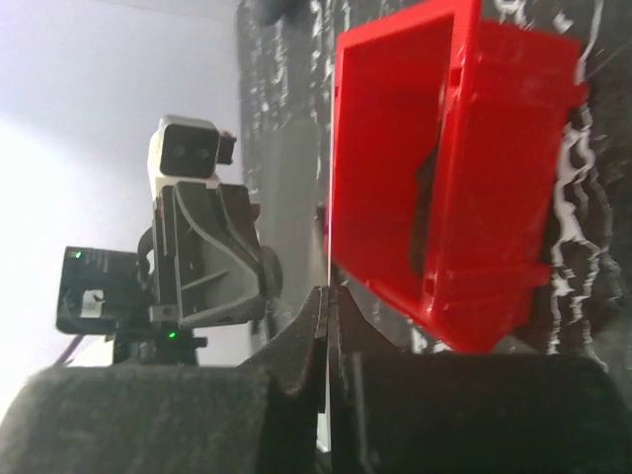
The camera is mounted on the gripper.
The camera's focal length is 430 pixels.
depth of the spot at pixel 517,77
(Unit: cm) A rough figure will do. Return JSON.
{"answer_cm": 18}
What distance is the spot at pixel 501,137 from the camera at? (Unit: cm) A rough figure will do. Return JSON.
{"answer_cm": 18}
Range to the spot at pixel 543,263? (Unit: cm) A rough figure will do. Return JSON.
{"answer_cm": 22}
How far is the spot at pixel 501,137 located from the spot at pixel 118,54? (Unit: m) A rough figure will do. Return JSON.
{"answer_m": 0.84}
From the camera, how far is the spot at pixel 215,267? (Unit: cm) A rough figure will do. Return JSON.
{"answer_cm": 27}
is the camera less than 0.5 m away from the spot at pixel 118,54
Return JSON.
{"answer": false}
